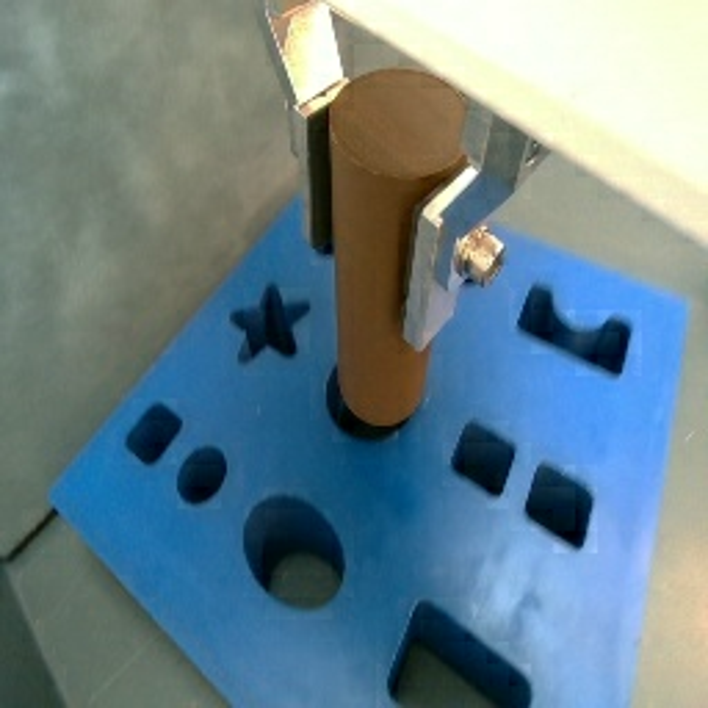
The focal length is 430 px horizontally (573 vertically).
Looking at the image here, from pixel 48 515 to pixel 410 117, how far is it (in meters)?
0.249

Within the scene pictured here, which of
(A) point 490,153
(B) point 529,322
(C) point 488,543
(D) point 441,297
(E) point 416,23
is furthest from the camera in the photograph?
(B) point 529,322

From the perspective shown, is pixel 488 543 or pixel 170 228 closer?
pixel 488 543

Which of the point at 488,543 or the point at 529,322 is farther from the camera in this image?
the point at 529,322

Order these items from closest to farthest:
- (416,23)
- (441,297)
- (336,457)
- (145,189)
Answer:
(416,23) → (441,297) → (336,457) → (145,189)

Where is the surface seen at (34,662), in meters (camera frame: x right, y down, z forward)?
(-0.145, 0.107, 0.201)

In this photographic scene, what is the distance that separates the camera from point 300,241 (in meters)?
0.270

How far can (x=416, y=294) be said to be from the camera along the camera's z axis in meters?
0.134

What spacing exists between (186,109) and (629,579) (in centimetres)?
31.4

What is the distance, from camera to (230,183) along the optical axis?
1.006ft

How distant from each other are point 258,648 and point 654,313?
0.728 ft

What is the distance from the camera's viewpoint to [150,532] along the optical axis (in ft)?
0.598

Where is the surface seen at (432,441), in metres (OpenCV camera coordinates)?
(0.039, 0.028, 0.193)

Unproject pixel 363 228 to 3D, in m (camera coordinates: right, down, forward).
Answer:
(0.006, -0.030, 0.133)

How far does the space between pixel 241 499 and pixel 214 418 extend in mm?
37

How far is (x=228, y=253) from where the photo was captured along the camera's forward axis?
304 mm

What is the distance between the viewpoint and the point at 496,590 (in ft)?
0.526

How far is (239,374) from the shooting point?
8.69 inches

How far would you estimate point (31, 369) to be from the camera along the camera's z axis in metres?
0.240

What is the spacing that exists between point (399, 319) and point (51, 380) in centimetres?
20.9

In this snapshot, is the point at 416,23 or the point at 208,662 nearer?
the point at 416,23

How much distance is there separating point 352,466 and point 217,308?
110 mm

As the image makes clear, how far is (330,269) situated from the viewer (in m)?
0.255
